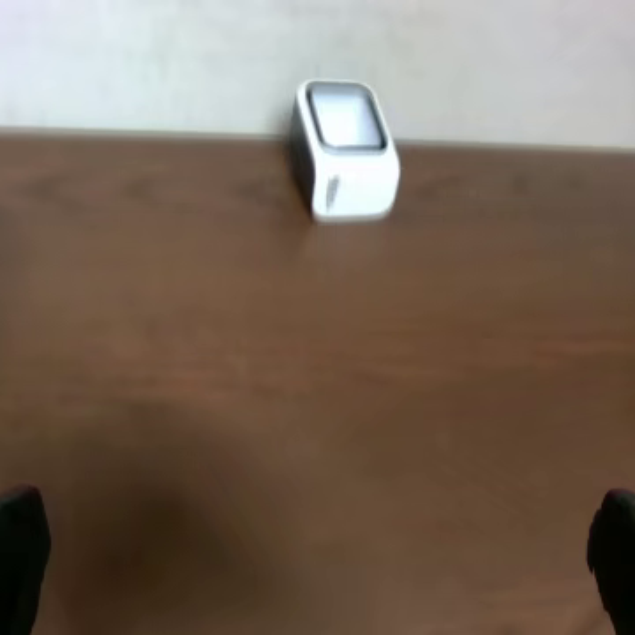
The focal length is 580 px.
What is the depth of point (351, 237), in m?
0.551
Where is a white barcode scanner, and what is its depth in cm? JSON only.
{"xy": [343, 150], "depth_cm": 53.4}
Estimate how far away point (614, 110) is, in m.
0.752
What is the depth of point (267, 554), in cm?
33.4
